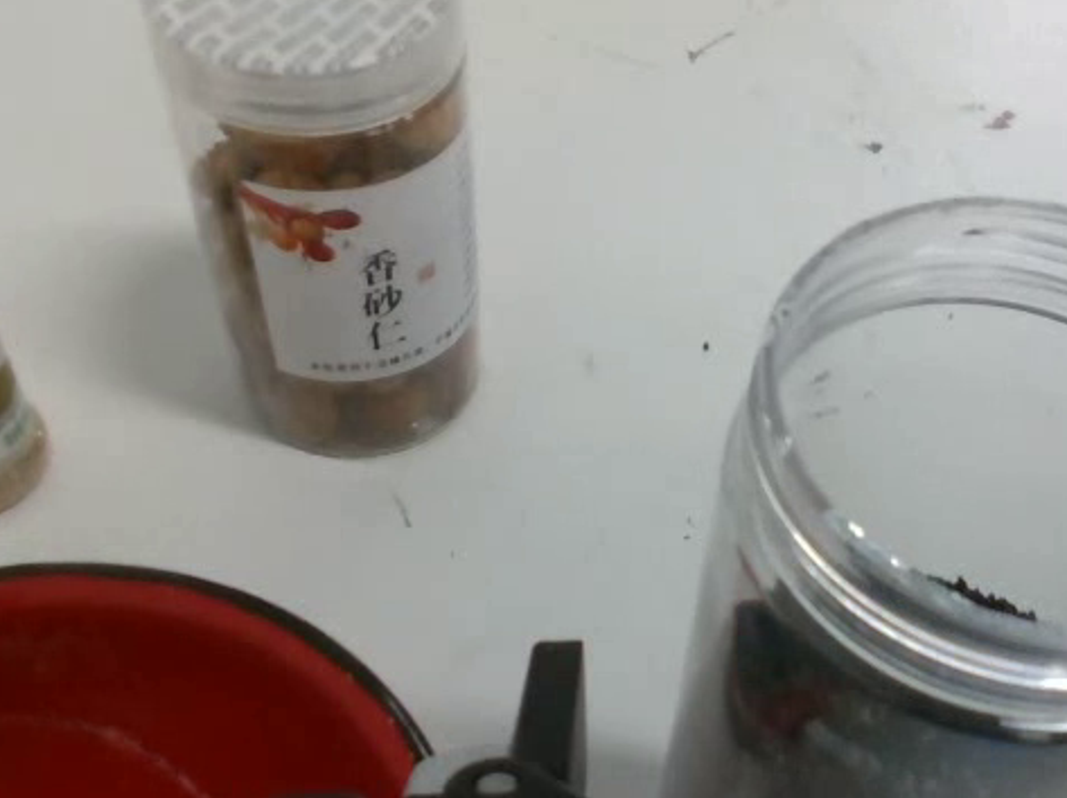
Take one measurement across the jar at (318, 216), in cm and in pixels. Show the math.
Physical span: about 5.9 cm
Edge pixels: (199, 224), (471, 208)
Apparent span = sqrt((471 - 199)^2 + (224 - 208)^2) = 272 px
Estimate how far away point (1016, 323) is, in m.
0.16
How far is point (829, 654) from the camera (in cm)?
14.8
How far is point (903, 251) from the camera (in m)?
0.16
